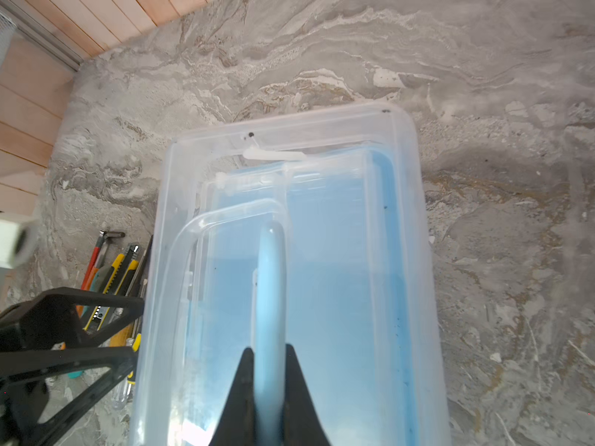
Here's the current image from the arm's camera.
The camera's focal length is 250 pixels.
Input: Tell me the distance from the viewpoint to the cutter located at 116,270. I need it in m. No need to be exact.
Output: 0.31
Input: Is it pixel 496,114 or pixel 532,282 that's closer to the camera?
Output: pixel 532,282
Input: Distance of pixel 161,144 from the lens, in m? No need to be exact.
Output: 0.37
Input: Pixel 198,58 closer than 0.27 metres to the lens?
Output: nope
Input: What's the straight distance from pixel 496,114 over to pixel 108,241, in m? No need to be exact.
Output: 0.49
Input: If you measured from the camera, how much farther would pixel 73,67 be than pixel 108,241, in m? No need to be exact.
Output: 0.21
